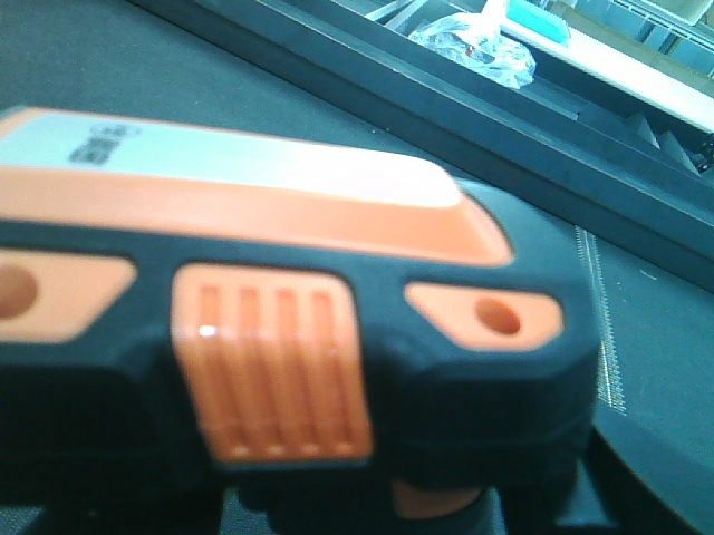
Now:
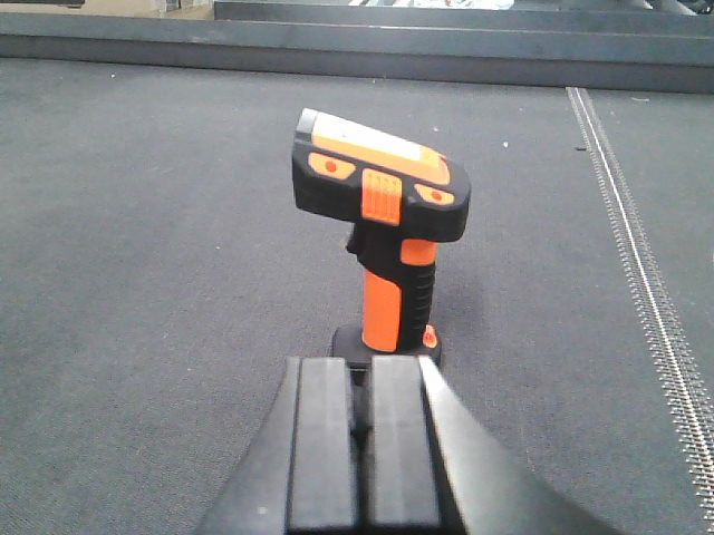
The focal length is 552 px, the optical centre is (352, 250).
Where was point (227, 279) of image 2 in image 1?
hidden
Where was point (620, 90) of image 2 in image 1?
[629, 253]
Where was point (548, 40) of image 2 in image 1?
[579, 171]
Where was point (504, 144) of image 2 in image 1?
hidden
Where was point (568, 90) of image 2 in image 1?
[577, 231]
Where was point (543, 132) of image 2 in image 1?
hidden
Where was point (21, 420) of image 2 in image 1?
out of view
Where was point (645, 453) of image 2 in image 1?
out of view
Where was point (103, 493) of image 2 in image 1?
out of view
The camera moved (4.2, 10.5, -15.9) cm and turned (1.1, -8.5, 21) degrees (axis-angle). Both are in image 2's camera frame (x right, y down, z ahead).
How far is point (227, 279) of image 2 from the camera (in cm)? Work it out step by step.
Match in image 1: hidden, so can't triangulate
Depth ~ 48.0 cm
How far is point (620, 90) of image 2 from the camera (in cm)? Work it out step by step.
Match in image 1: (629, 253)
Lens distortion: small
With the camera's turn undone = (629, 253) rotated by (-1.1, 8.5, -21) degrees = (721, 140)
Shift in x = 721 - 620 = 101 px
Pixels from centre = 721 - 352 = 369 px
Depth = (focal length * move right - pixels from centre * move ahead) / shift = (552 * 4.2 - 369 * (-15.9)) / 101 = (2318.4 - (-5867.1)) / 101 = 8185.5 / 101 = 81.0 cm
